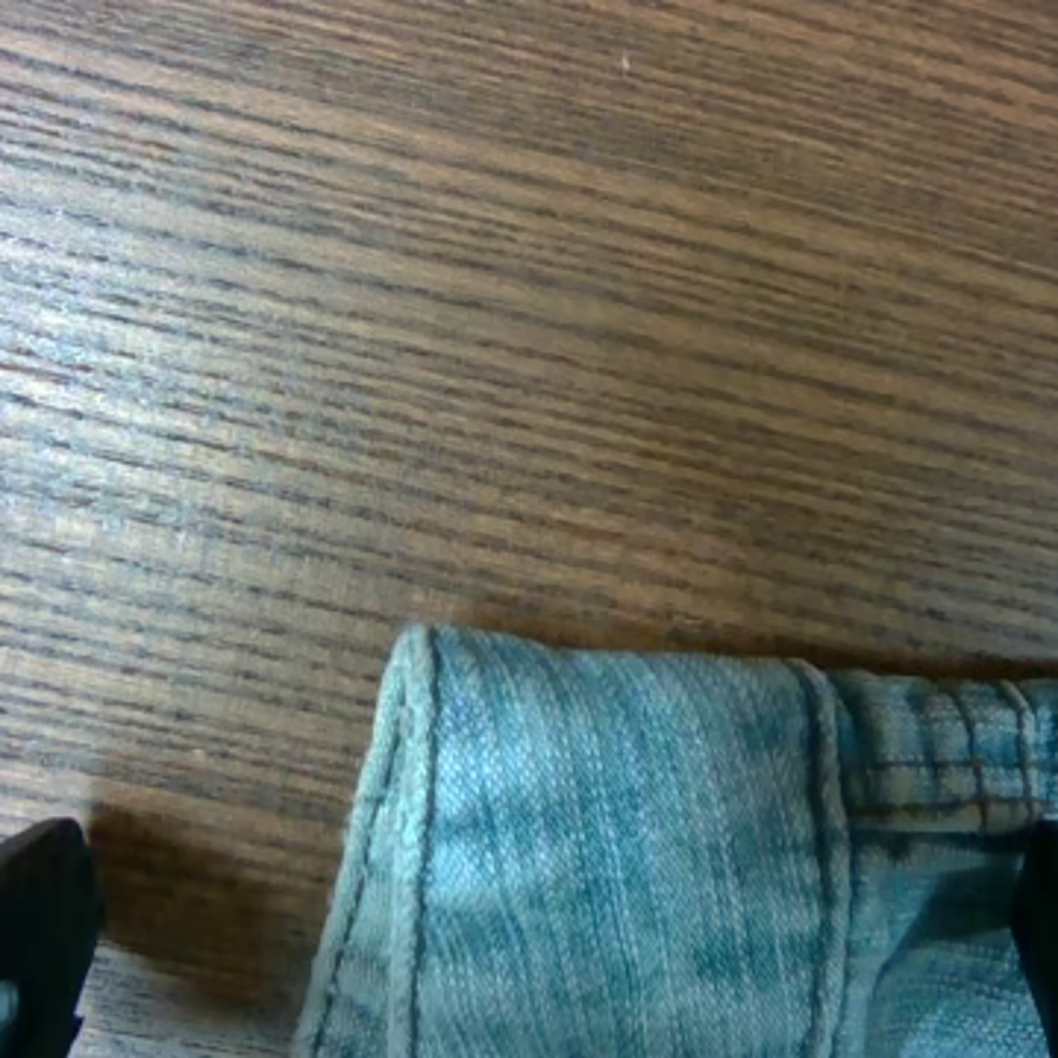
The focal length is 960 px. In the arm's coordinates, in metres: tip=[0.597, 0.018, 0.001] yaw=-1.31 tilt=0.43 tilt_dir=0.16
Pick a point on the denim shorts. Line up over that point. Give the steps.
Denim shorts: at (683, 847)
Going straight down, the gripper lands at: (553, 868)
Gap right in the image ≈ 0.013 m
Gap up in the image ≈ 0.002 m
Image right, in the arm's axes = (cos(yaw), sin(yaw)) = (cos(-1.31), sin(-1.31)) = (0.258, -0.966)
Image up, in the arm's axes = (-sin(yaw), cos(yaw)) = (0.966, 0.258)
Move = gap right * image right + gap up * image up = 0.013 * (0.258, -0.966) + 0.002 * (0.966, 0.258) = (0.005, -0.012) m
Target = tip + move = (0.597, 0.018) + (0.005, -0.012) = (0.602, 0.006) m
Length of the move = sqrt(0.005^2 + (-0.012)^2) = 0.013 m
Lined up before the move (within 0.02 m)? 0.013 < 0.02, so yes
